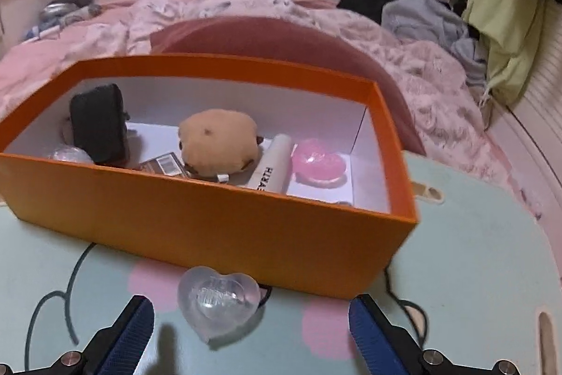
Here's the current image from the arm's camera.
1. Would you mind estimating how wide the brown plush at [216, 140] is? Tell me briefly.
Something like 50 mm.
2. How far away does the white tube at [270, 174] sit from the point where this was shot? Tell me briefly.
I'd estimate 167 mm.
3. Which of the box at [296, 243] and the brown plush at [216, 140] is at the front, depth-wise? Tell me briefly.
That would be the box.
